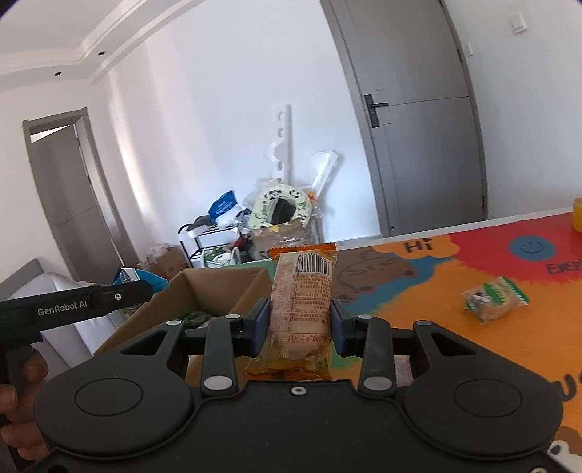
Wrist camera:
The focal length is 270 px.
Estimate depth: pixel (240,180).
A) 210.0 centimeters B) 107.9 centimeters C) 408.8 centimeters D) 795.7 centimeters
A)
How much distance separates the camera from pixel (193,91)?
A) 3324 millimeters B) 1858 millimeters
B)
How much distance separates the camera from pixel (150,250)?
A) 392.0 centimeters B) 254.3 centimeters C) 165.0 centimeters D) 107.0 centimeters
B)
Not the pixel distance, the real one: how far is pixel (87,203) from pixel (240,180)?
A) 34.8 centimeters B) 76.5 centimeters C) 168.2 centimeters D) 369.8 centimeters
C)
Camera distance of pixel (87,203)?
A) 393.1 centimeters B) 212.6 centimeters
B)
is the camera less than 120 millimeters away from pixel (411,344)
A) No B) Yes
B)
